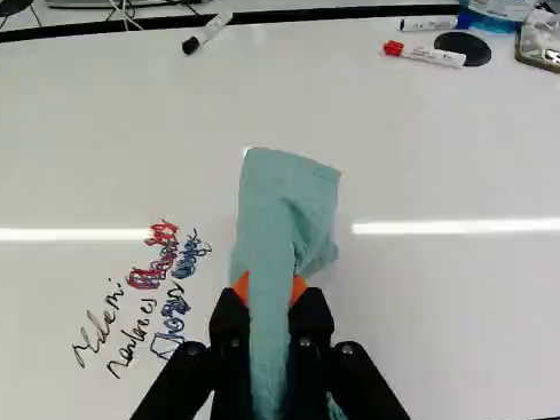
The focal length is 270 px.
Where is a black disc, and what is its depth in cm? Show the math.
Pixel: (462, 42)
Opposite edges: (442, 34), (488, 61)
Size in the image = sqrt((488 - 442)^2 + (61 - 34)^2) = 53 px
Real size: about 8.5 cm
Depth = focal length * real size / size in the image = 270 * 8.5 / 53 = 43.3 cm
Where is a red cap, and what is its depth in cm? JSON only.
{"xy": [393, 48], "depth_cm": 42.5}
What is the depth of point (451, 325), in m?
0.266
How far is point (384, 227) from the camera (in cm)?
31.2
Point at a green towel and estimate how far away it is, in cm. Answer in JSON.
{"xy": [286, 206], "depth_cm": 14.5}
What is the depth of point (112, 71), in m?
0.432
